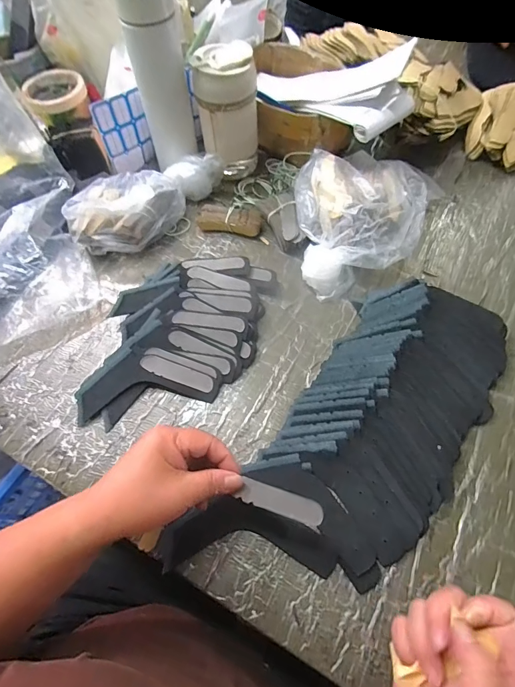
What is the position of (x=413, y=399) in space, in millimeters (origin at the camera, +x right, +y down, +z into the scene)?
(162, 59, 389)

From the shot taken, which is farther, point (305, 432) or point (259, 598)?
point (305, 432)

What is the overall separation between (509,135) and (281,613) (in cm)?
66.6

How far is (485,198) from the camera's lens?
536 millimetres

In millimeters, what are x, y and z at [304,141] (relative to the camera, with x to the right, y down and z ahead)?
(68, -291, 538)

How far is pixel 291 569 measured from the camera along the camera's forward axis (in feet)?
1.093

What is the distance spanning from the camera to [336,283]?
1.533ft

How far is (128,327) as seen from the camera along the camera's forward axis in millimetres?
443

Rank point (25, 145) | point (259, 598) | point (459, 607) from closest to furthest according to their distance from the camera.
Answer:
point (459, 607), point (259, 598), point (25, 145)

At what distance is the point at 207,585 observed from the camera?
330 millimetres

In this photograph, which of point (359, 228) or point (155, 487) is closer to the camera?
point (155, 487)

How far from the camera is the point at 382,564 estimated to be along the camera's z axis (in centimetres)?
33.0

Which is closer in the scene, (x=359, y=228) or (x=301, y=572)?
(x=301, y=572)

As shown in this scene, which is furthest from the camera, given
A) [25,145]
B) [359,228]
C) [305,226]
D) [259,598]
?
[25,145]

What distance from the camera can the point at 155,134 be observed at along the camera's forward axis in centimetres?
52.1

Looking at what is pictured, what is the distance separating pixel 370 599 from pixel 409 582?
0.121 ft

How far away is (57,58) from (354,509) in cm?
75.7

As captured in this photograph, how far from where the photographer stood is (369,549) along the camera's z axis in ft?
1.100

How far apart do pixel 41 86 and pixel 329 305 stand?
581 mm

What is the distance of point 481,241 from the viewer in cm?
49.7

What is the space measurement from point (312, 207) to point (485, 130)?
12.41 inches

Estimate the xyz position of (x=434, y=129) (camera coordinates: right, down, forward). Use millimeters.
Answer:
(249, -301, 525)

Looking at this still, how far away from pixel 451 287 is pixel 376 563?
1.072ft
